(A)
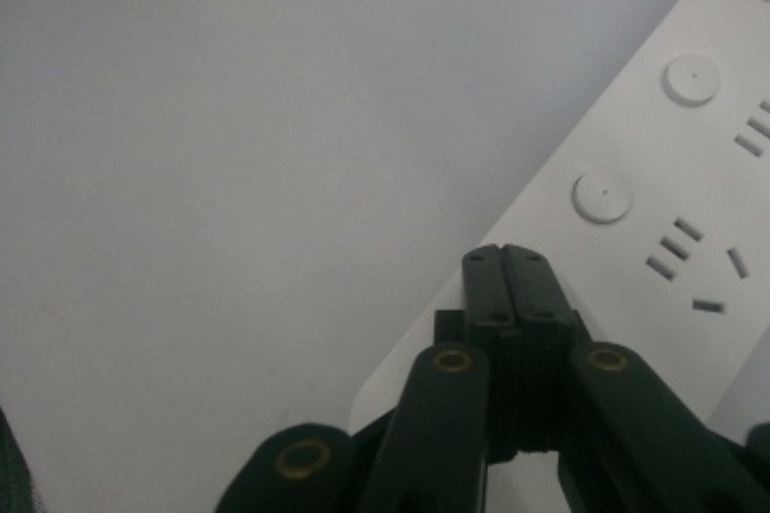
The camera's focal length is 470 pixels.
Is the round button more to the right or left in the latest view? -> Right
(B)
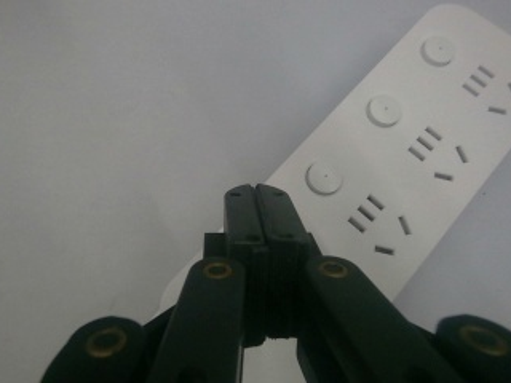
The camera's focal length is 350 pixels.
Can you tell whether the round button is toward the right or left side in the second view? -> Right
